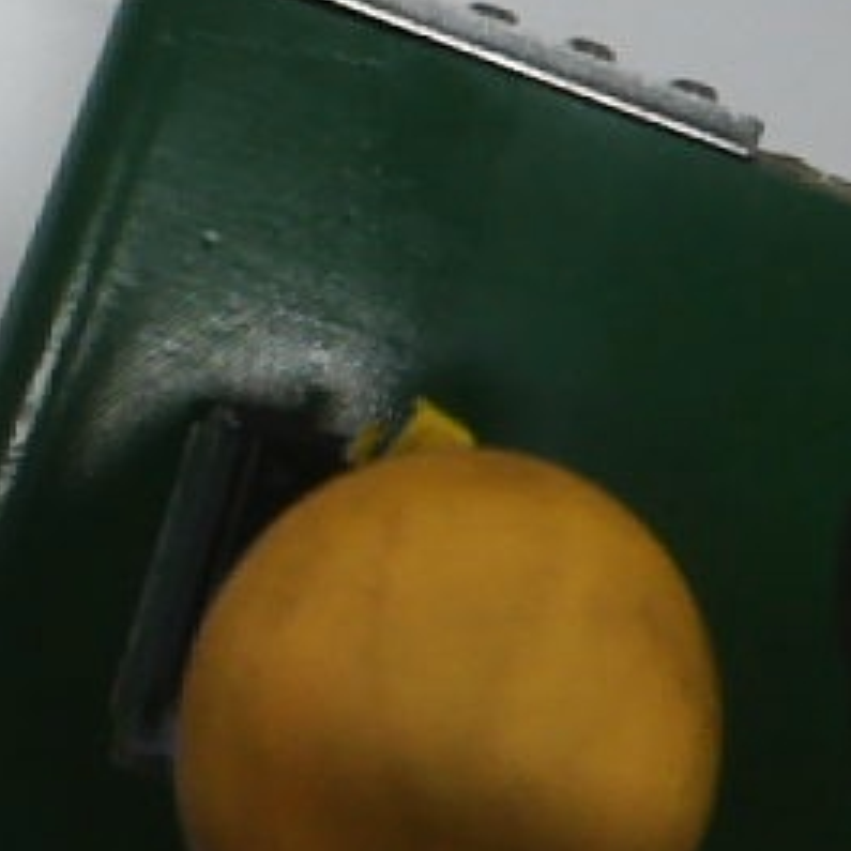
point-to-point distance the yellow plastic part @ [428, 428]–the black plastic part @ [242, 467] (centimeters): 2.2
